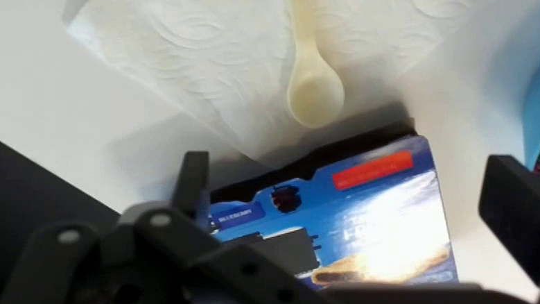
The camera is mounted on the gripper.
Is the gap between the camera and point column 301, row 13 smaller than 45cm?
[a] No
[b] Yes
b
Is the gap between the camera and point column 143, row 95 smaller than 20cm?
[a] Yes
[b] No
b
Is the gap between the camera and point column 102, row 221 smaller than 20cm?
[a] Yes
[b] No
b
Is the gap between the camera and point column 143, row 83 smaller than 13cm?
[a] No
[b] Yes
a
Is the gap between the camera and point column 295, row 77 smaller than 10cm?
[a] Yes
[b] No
b
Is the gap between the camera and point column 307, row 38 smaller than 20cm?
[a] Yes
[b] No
b
